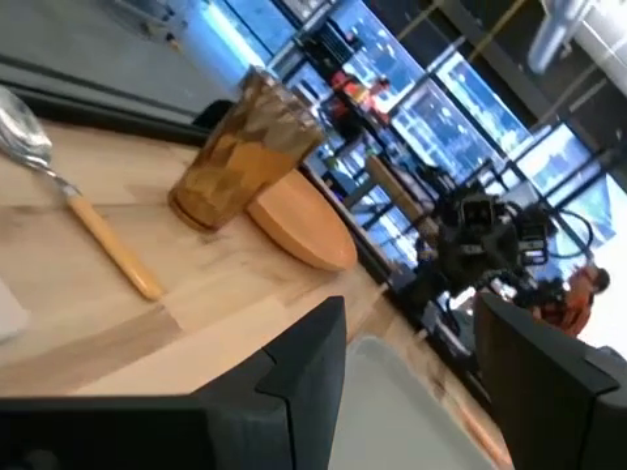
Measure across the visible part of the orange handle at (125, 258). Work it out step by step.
Actual size ≈ 9.8 cm
Endpoints: (73, 196), (159, 298)
Size in the image = sqrt((159 - 73)^2 + (298 - 196)^2) = 133 px
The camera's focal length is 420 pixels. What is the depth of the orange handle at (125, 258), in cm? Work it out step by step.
Depth = focal length * actual size / size in the image = 420 * 9.8 / 133 = 30.9 cm
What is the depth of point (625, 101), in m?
4.271
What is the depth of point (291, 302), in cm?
48.2
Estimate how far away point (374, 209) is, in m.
2.961
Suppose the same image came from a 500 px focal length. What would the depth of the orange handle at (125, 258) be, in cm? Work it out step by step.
Depth = focal length * actual size / size in the image = 500 * 9.8 / 133 = 36.8 cm
